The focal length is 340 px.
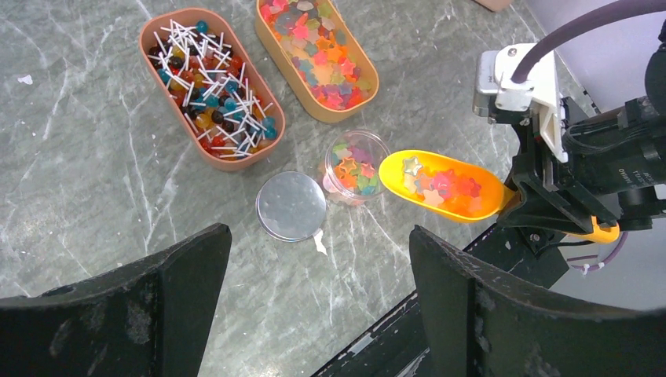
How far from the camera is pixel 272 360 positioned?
36.8 cm

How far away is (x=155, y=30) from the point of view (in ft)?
1.226

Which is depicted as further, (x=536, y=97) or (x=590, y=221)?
(x=590, y=221)

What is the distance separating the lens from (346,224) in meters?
0.431

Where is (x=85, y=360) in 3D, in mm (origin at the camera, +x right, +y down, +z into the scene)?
(-46, 32, 63)

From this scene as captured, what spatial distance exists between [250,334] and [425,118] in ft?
1.232

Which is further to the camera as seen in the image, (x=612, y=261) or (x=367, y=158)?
(x=612, y=261)

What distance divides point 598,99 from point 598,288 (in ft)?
1.293

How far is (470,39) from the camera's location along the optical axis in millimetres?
578

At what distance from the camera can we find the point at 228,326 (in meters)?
0.362

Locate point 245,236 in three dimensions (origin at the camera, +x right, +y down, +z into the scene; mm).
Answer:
(-99, 53, 389)

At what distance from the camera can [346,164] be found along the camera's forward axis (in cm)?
43.5

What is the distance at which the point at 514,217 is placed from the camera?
1.024ft

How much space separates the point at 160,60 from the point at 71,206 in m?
0.182

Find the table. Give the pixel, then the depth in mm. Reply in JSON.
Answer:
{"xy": [78, 196], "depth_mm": 346}

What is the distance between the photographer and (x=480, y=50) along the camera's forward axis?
0.579 metres

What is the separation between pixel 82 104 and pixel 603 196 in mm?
495

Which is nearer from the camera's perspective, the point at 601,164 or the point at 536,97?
the point at 536,97
